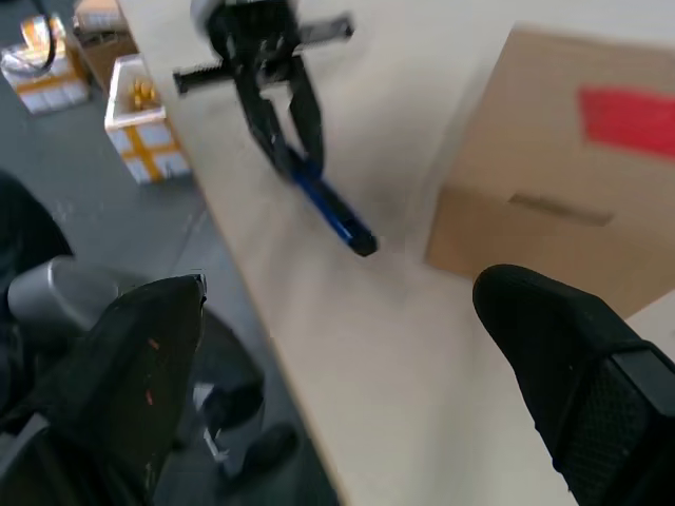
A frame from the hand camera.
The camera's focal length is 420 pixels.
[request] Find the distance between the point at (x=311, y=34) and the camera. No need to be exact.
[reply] about 26 cm
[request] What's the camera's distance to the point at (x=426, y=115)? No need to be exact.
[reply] about 31 cm
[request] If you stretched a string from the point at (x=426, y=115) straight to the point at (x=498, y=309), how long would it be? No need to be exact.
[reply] about 25 cm
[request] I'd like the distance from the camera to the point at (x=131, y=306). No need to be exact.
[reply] about 7 cm
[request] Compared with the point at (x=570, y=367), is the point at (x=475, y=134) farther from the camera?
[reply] yes
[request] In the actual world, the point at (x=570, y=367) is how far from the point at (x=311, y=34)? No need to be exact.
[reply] about 25 cm
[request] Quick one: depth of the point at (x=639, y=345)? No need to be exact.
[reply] about 6 cm
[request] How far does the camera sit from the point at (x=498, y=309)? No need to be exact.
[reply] about 9 cm
